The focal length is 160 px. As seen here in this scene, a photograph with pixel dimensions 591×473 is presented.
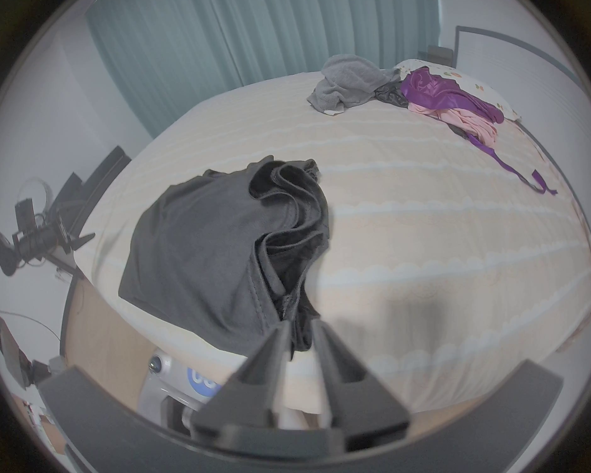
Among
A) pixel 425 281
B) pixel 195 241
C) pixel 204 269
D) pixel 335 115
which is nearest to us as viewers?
pixel 425 281

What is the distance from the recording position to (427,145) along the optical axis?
210 mm

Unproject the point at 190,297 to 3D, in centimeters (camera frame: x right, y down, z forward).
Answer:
(-12.0, 6.9, 16.1)

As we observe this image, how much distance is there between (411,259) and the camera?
13.2 cm

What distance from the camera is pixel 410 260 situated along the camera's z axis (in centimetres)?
13.2

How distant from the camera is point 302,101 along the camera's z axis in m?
0.399

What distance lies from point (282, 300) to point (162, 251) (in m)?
0.191

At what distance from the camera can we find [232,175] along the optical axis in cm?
24.7

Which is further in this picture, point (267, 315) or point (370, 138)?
point (370, 138)

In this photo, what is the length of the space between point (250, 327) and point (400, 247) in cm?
16.6

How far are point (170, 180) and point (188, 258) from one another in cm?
25.9

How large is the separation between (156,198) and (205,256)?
254 millimetres

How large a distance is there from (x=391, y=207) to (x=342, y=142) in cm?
15.1

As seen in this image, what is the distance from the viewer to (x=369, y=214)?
0.166 metres

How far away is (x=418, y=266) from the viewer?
12.7 centimetres

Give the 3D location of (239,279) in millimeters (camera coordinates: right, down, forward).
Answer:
(-57, 44, 160)

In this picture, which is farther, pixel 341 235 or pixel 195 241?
pixel 195 241

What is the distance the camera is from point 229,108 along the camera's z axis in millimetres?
550

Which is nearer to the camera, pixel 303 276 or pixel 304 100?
pixel 303 276

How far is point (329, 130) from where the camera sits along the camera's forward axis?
10.69 inches

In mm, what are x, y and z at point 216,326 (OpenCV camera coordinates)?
(-82, 93, 147)

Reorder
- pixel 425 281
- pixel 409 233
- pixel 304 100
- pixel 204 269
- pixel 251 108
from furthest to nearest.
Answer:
pixel 251 108 → pixel 304 100 → pixel 204 269 → pixel 409 233 → pixel 425 281

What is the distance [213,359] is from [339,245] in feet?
0.548
